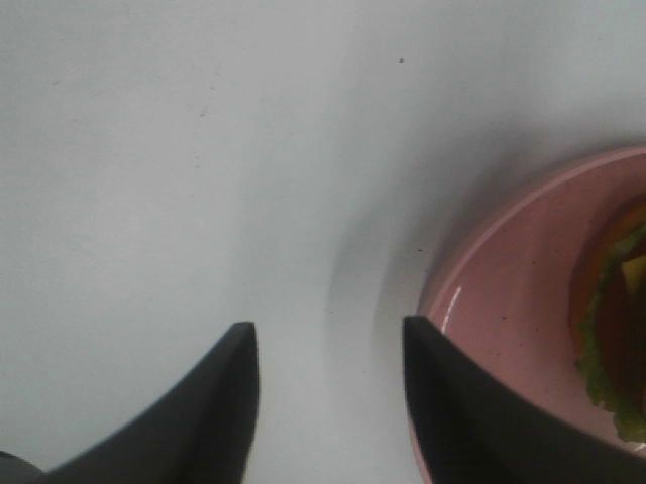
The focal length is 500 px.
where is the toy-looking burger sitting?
the burger is on the pink plate.
Which has more distance from the camera: the pink plate seen at (x=485, y=237) or pixel (x=211, y=413)? Tell me briefly.
Farther: the pink plate seen at (x=485, y=237)
What is the true 3D distance from pixel (x=211, y=413) to the pink plate seen at (x=485, y=237)? A rough figure will do. Tell me briefly.
Best guess: 17 cm.
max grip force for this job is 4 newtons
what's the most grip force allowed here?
4 newtons
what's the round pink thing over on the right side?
a pink plate
What's the length of the vector from the burger seen at (x=611, y=292) to pixel (x=148, y=362)? A rough figure will do. Tell me briefly.
Estimated: 20 cm.
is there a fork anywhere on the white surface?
no, there isn't one
Checking: how far is the burger seen at (x=611, y=292) from my camera right now? A rough figure will do. Tell me briefly.
22 cm or so.
